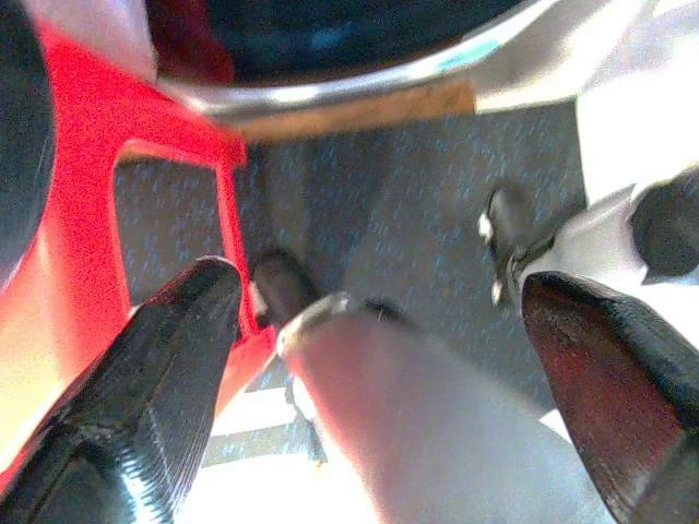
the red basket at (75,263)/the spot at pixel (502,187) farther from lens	the spot at pixel (502,187)
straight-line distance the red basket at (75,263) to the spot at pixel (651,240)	14.2 inches
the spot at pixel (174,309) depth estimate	2.8 inches
